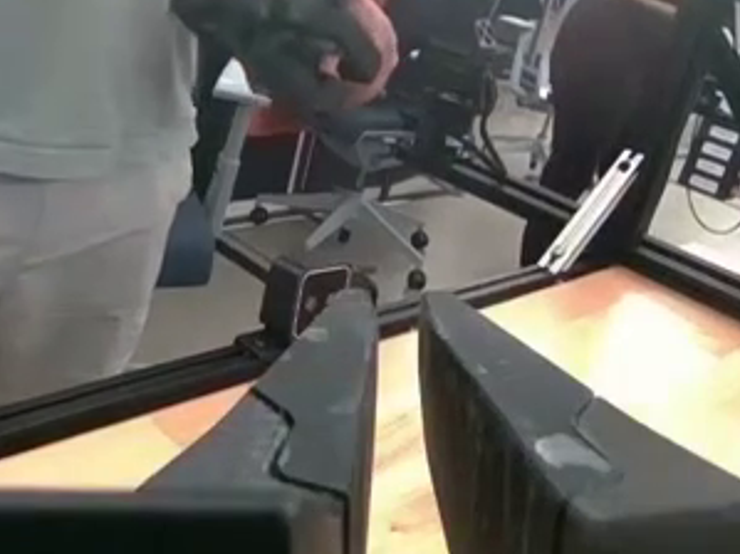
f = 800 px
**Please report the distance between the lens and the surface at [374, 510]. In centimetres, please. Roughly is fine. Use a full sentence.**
The distance between the lens and the surface at [374, 510] is 39 centimetres.

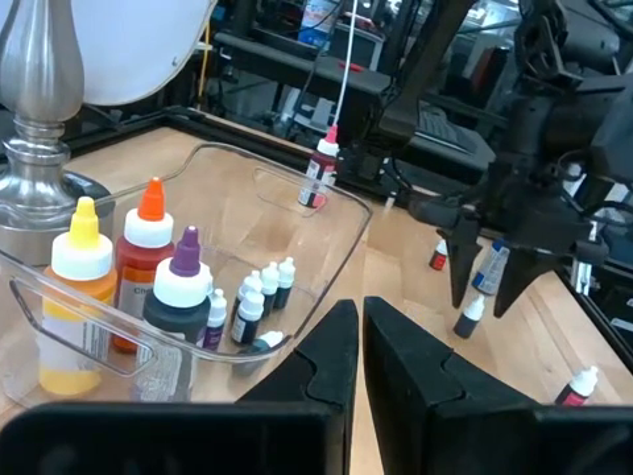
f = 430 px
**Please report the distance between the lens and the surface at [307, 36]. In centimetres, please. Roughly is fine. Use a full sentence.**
The distance between the lens and the surface at [307, 36] is 105 centimetres.

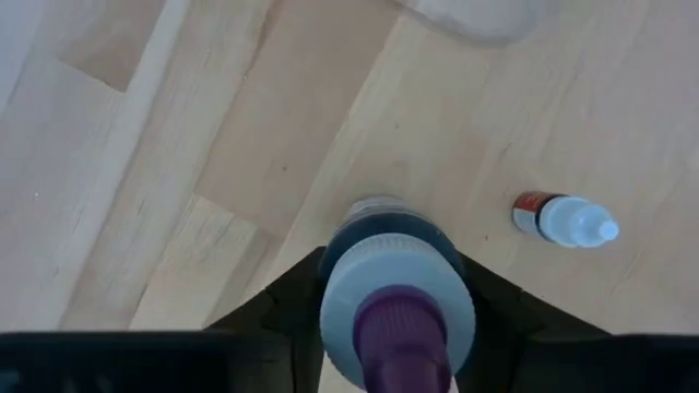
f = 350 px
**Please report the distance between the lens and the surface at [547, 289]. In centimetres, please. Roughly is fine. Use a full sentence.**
The distance between the lens and the surface at [547, 289] is 16 centimetres.

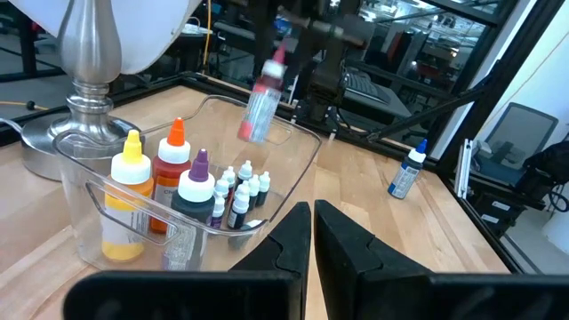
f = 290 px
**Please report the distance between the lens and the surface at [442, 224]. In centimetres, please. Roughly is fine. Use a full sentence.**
The distance between the lens and the surface at [442, 224] is 52 centimetres.

